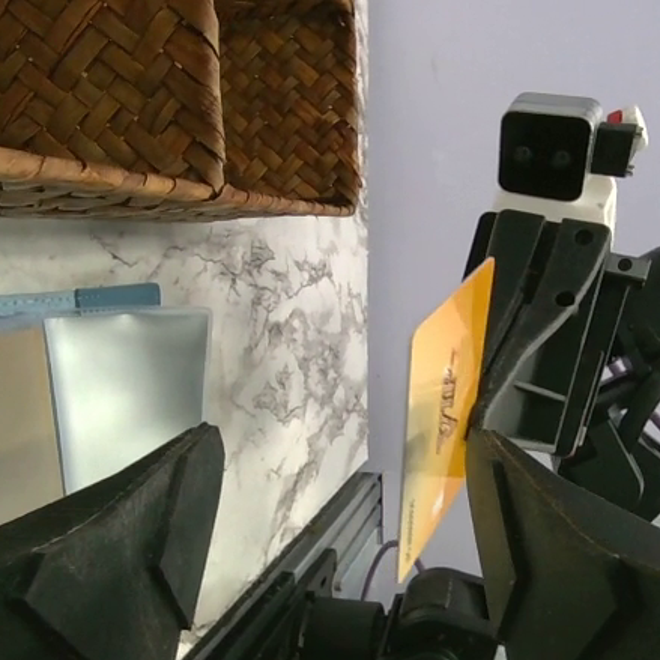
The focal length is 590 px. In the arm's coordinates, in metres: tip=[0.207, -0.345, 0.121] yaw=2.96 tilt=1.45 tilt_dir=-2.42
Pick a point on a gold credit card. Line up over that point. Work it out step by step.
Gold credit card: at (448, 339)
Going straight down, the gripper lands at: (31, 436)
Offset right in the picture ≈ 0.027 m
Offset up in the picture ≈ 0.028 m
Picture right, in the arm's axes = (cos(yaw), sin(yaw)) = (cos(2.96), sin(2.96)) = (-0.984, 0.181)
Picture up, in the arm's axes = (-sin(yaw), cos(yaw)) = (-0.181, -0.984)
Move = offset right * picture right + offset up * picture up = 0.027 * (-0.984, 0.181) + 0.028 * (-0.181, -0.984) = (-0.032, -0.023) m
Target = tip + move = (0.207, -0.345) + (-0.032, -0.023) = (0.175, -0.368) m
Length of the move = sqrt((-0.032)^2 + (-0.023)^2) = 0.039 m
Lined up to begin with (within 0.02 m)? 0.039 >= 0.02, so no
